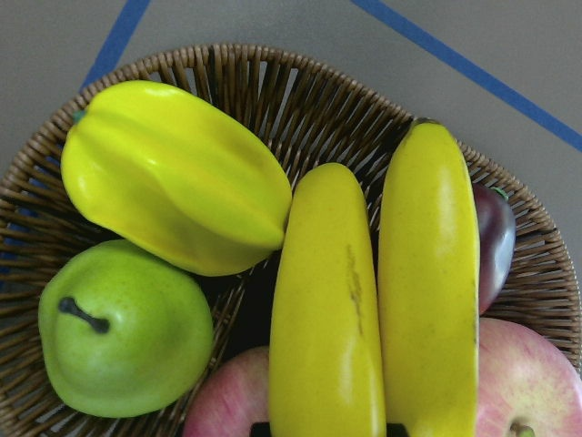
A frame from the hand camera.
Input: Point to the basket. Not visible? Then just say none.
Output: 273,81
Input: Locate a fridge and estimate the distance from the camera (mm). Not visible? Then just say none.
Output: none
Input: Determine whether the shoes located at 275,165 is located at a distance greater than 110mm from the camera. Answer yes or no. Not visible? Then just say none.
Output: none
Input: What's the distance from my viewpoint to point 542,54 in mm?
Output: 276mm
